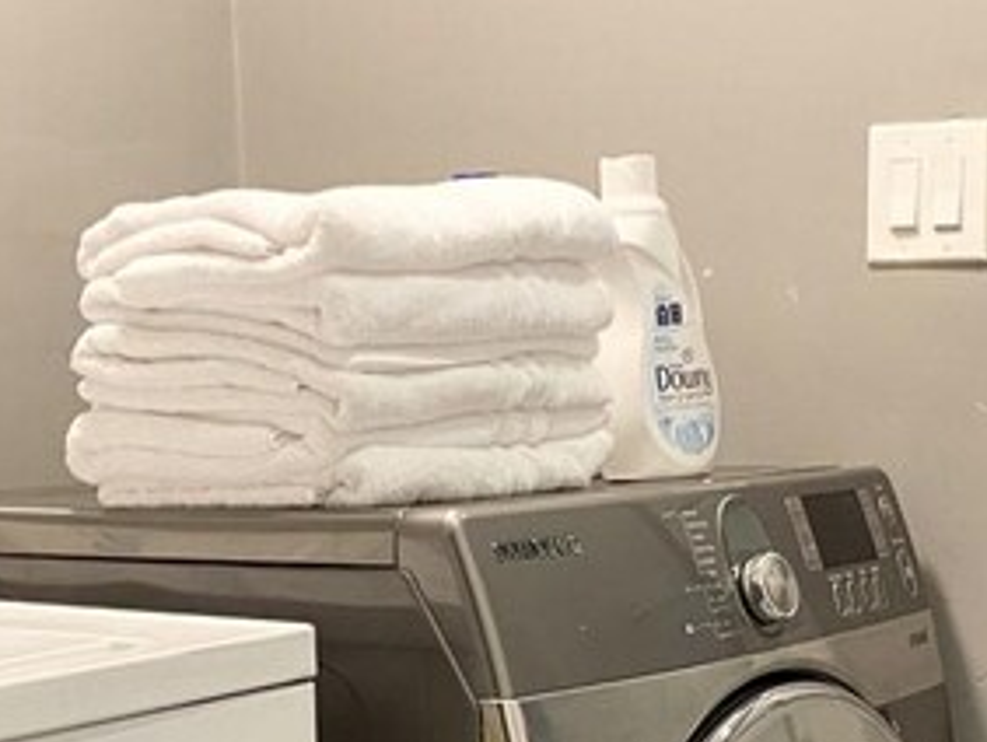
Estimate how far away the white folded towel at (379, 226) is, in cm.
175.5
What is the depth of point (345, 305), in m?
1.76
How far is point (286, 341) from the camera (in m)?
1.80
